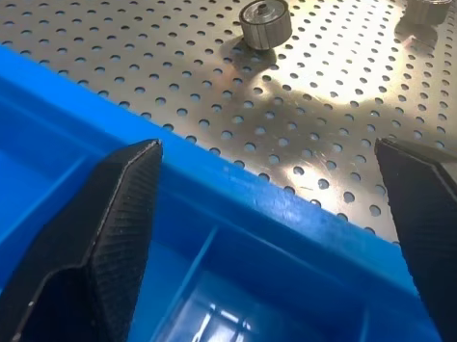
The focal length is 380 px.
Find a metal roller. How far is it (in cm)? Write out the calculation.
Location: (265, 17)
Opposite edges: (242, 29), (289, 18)
Apparent span = √((289 − 242)² + (29 − 18)²) = 48 px
Physical span ≈ 3.4 cm
Distance = focal length × physical span / apparent span = 380 × 3.4 / 48 = 26.9 cm
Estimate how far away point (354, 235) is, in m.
0.122
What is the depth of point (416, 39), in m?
0.334
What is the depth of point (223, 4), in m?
0.316
